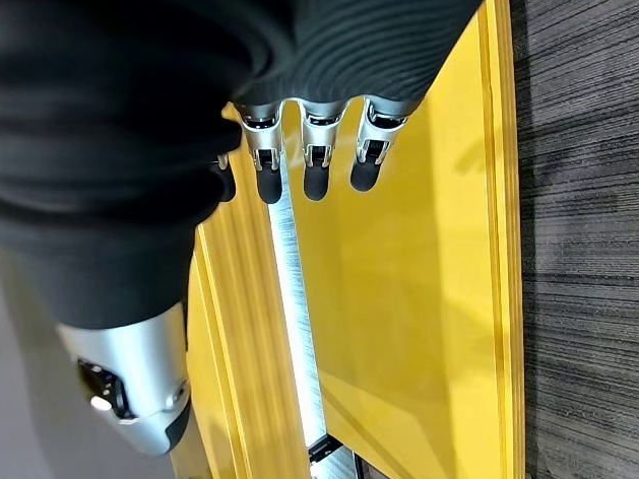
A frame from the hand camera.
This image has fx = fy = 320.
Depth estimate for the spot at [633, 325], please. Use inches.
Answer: 14 inches
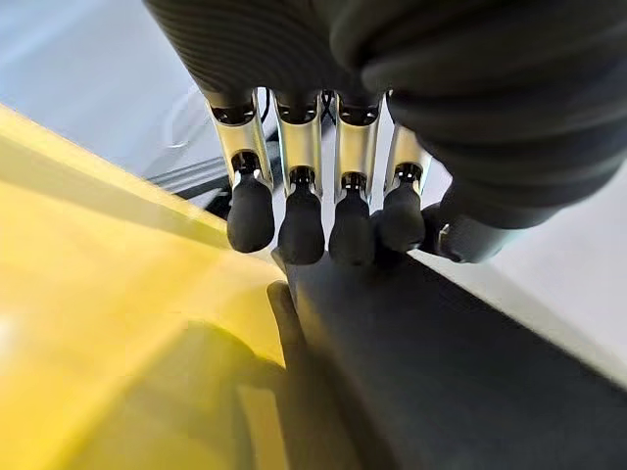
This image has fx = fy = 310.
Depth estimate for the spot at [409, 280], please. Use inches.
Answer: 4 inches
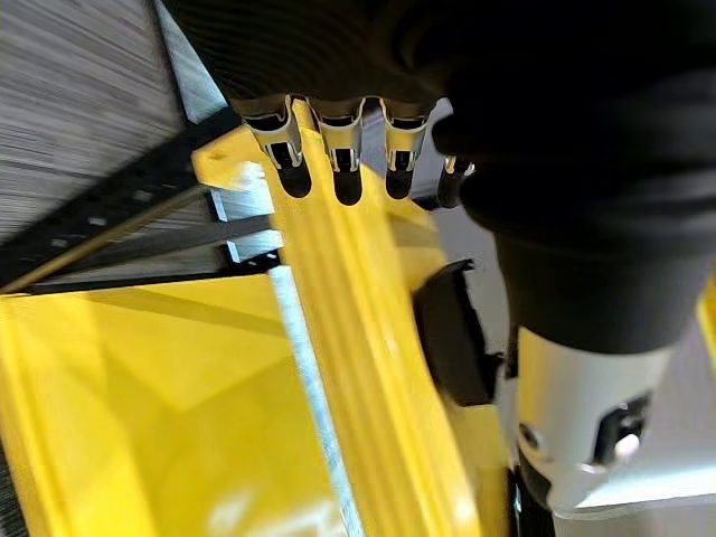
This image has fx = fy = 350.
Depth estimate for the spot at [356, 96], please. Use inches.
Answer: 3 inches
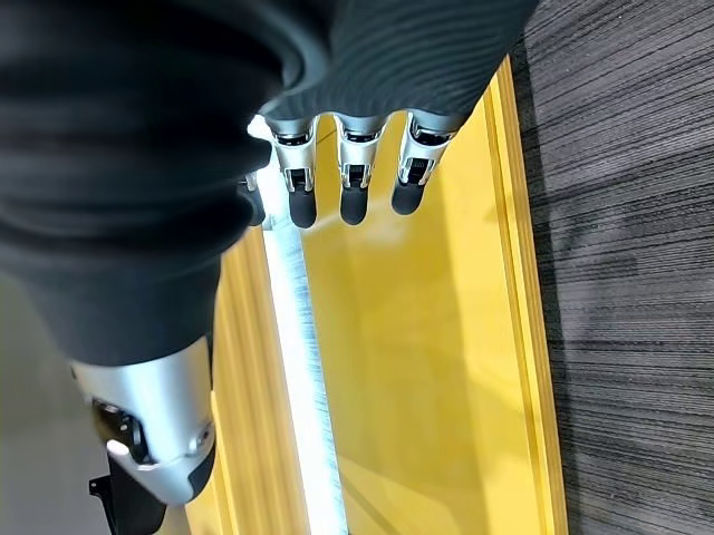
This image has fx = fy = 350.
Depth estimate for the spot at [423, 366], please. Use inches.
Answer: 17 inches
